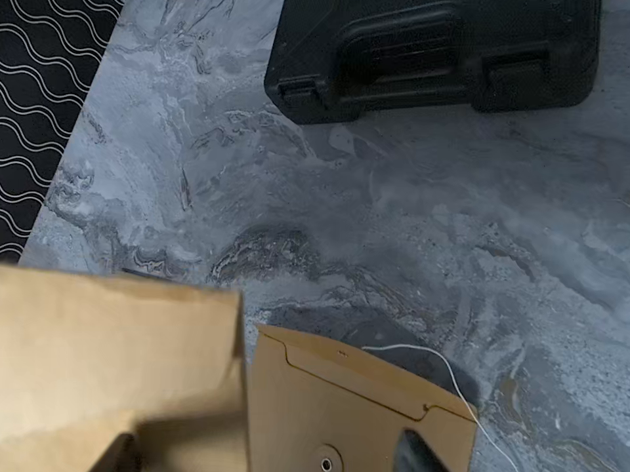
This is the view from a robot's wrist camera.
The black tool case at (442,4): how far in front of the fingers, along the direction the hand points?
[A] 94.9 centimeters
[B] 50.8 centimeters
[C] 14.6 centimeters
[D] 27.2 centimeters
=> D
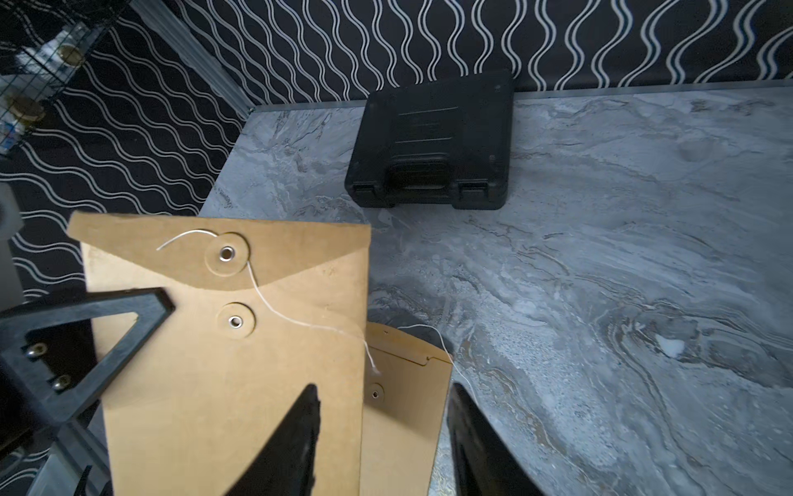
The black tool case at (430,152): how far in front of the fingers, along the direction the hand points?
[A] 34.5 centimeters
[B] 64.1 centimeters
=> A
